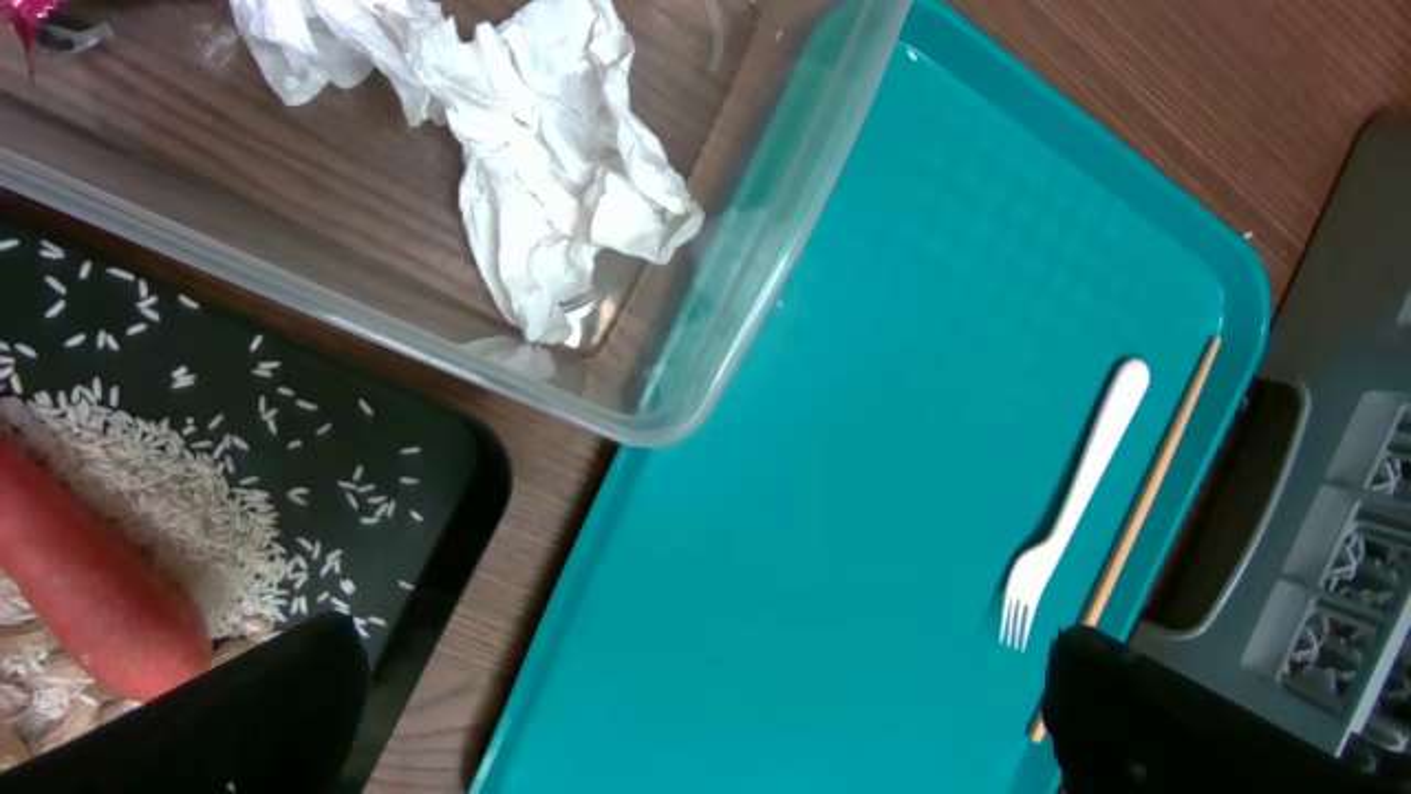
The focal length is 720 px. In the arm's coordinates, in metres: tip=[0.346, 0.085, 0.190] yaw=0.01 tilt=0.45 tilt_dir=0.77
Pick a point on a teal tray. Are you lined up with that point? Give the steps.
Teal tray: pixel (766, 653)
Spot straight below the gripper: (539, 411)
Offset right in the image ≈ 0.099 m
Offset up in the image ≈ -0.118 m
Image right, in the arm's axes = (cos(yaw), sin(yaw)) = (cos(0.01), sin(0.01)) = (1.000, 0.010)
Image up, in the arm's axes = (-sin(yaw), cos(yaw)) = (-0.010, 1.000)
Move = offset right × image right + offset up × image up = 0.099 × (1.000, 0.010) + (-0.118) × (-0.010, 1.000) = (0.100, -0.117) m
New position = tip + move = (0.346, 0.085) + (0.100, -0.117) = (0.446, -0.032) m
Distance to move = √(0.100² + (-0.117)²) = 0.154 m
Lined up (within 0.02 m)? 0.154 ≥ 0.02, so no
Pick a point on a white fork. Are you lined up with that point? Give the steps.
White fork: pixel (1125, 395)
Spot straight below the gripper: (539, 411)
Offset right in the image ≈ 0.292 m
Offset up in the image ≈ -0.004 m
Image right, in the arm's axes = (cos(yaw), sin(yaw)) = (cos(0.01), sin(0.01)) = (1.000, 0.010)
Image up, in the arm's axes = (-sin(yaw), cos(yaw)) = (-0.010, 1.000)
Move = offset right × image right + offset up × image up = 0.292 × (1.000, 0.010) + (-0.004) × (-0.010, 1.000) = (0.292, -0.001) m
New position = tip + move = (0.346, 0.085) + (0.292, -0.001) = (0.638, 0.084) m
Distance to move = √(0.292² + (-0.001)²) = 0.292 m
Lined up (within 0.02 m)? 0.292 ≥ 0.02, so no
